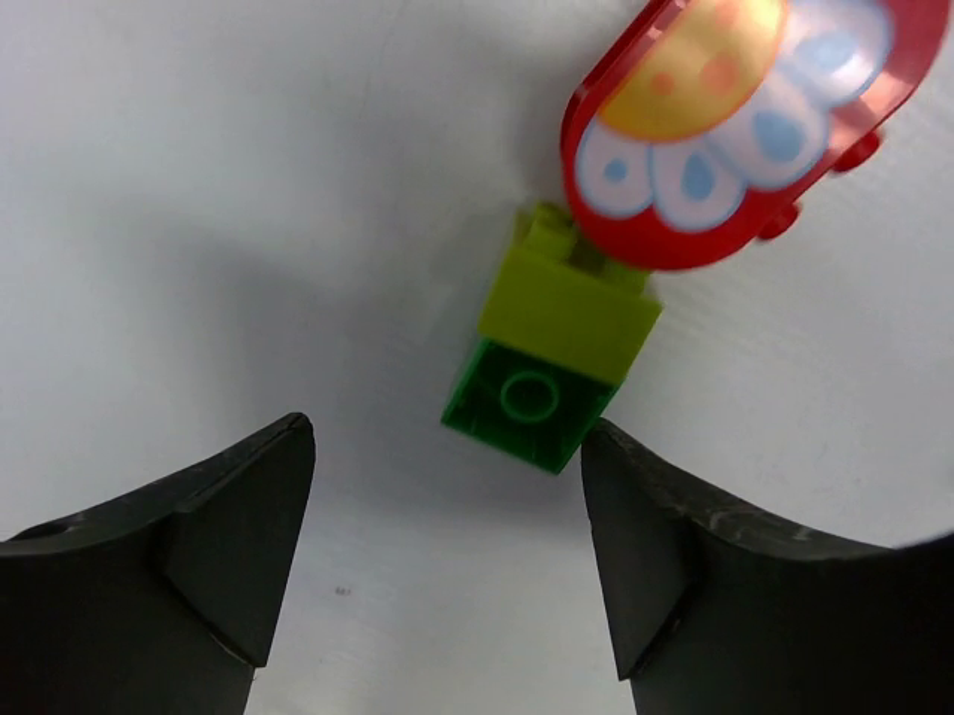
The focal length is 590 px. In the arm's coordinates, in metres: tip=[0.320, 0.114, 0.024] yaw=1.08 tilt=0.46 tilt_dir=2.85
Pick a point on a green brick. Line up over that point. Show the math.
Green brick: pixel (517, 402)
Going straight down, the gripper lands at: (452, 401)
Offset right in the image ≈ 0.018 m
Offset up in the image ≈ 0.012 m
Image right, in the arm's axes = (cos(yaw), sin(yaw)) = (cos(1.08), sin(1.08)) = (0.471, 0.882)
Image up, in the arm's axes = (-sin(yaw), cos(yaw)) = (-0.882, 0.471)
Move = offset right * image right + offset up * image up = 0.018 * (0.471, 0.882) + 0.012 * (-0.882, 0.471) = (-0.002, 0.022) m
Target = tip + move = (0.320, 0.114) + (-0.002, 0.022) = (0.318, 0.136) m
Distance to move = sqrt((-0.002)^2 + 0.022^2) = 0.022 m
Already lined up (within 0.02 m)? 0.022 >= 0.02, so no
